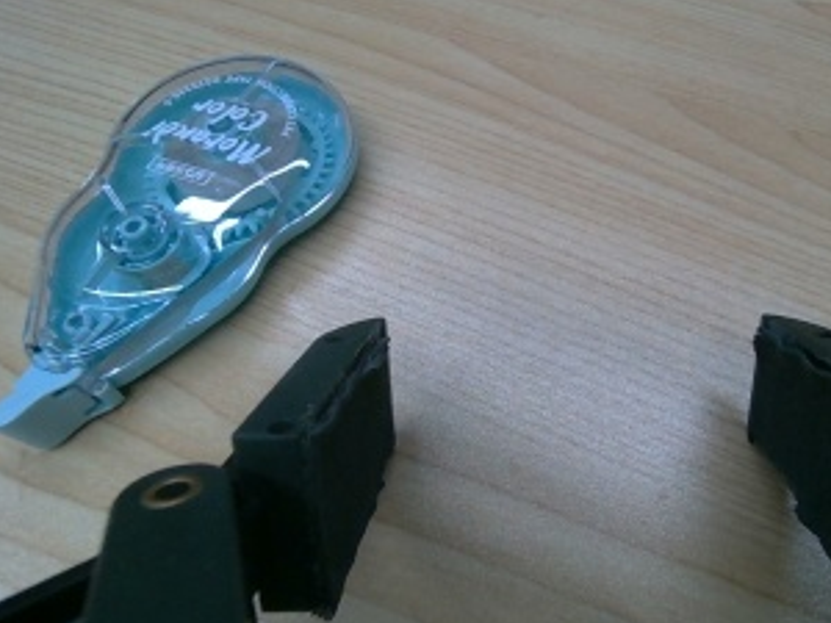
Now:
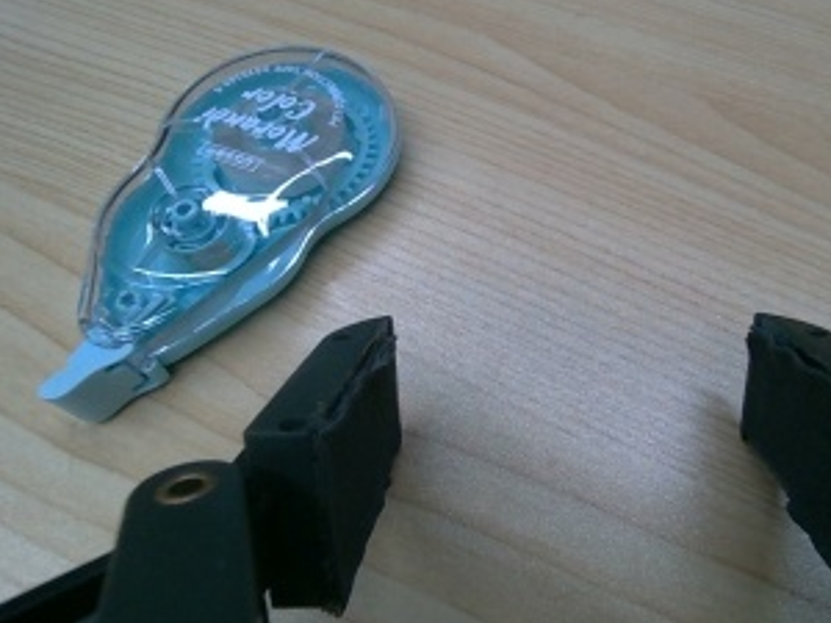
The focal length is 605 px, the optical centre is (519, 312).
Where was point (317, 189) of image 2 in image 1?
[271, 201]
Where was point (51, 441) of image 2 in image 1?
[1, 470]
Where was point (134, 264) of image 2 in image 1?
[82, 284]
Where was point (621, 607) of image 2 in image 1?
[587, 614]
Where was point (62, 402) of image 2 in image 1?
[9, 430]
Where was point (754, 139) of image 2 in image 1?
[714, 136]
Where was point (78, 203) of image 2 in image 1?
[28, 222]
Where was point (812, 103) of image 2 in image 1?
[772, 98]
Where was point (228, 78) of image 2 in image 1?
[178, 90]
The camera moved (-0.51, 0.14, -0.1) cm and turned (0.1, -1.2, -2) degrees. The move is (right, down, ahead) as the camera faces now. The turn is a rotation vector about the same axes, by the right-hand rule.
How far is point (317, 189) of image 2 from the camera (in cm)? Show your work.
Match in image 1: (271, 201)
Lens distortion: small
With the camera's turn undone = (271, 201) rotated by (-0.1, 1.2, 2) degrees = (290, 195)
Parallax in x = 290 − 317 = -27 px
Pixels from centre = 290 − 519 = -229 px
Depth = (focal length × move right − pixels from centre × move ahead) / parallax = (605 × (-0.51) − (-229) × (-0.1)) / (-27) = (-308.55 − 22.9) / (-27) = -331.45 / (-27) = 12.3 cm
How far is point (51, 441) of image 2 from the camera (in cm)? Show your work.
Match in image 1: (1, 470)
Lens distortion: small
With the camera's turn undone = (1, 470) rotated by (-0.1, 1.2, 2) degrees = (17, 451)
Parallax in x = 17 − 51 = -34 px
Pixels from centre = 17 − 519 = -502 px
Depth = (focal length × move right − pixels from centre × move ahead) / parallax = (605 × (-0.51) − (-502) × (-0.1)) / (-34) = (-308.55 − 50.2) / (-34) = -358.75 / (-34) = 10.6 cm
